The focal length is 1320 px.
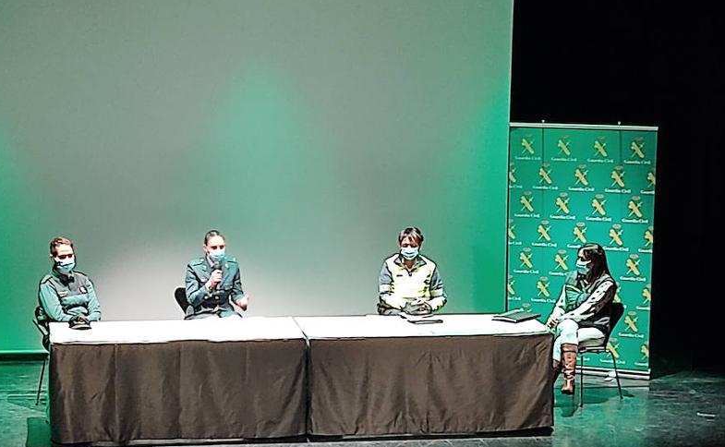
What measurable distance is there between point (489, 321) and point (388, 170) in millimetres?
1856

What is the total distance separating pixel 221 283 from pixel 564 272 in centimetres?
232

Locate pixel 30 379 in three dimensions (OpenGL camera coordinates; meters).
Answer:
(-2.08, -0.98, -8.21)

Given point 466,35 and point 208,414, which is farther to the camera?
point 466,35

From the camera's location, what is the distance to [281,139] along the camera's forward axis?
8.85m

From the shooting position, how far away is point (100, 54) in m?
8.62

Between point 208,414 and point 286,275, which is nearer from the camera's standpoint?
point 208,414

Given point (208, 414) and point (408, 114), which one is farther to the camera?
point (408, 114)

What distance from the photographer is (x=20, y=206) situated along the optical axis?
8644 mm

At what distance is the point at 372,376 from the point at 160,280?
2.27 meters

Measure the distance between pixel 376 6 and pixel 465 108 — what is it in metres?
0.91

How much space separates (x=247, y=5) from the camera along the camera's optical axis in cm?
873

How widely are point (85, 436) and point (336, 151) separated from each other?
2916 millimetres

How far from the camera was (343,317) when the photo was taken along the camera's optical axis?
25.9 ft

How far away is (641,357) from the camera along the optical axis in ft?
27.9

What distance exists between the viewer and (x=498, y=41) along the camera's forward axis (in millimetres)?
8929

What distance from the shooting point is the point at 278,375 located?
22.8 feet

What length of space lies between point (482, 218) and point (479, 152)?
445mm

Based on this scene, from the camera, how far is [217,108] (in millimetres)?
8771

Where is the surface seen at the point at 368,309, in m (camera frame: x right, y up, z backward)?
(0.04, -0.59, -9.03)

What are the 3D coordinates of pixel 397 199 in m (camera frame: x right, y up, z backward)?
(0.24, 0.16, -8.94)
